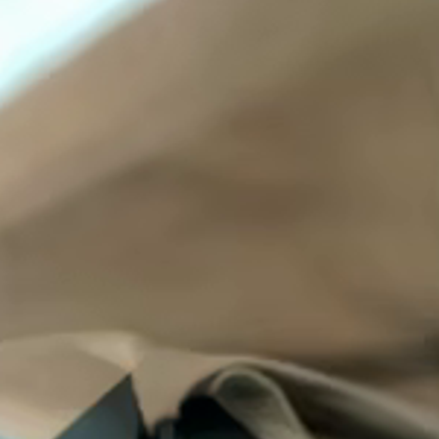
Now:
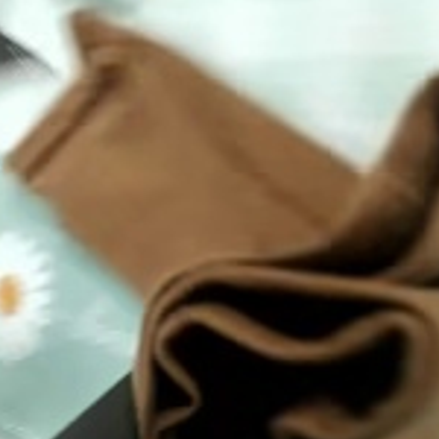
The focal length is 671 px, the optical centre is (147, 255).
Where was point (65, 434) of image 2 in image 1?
on the gripper
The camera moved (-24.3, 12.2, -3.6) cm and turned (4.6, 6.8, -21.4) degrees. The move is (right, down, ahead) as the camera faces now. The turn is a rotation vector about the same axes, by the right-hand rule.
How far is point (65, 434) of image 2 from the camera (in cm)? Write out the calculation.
Match in image 1: it moves with the camera, so can't triangulate
Depth ≈ 14.5 cm
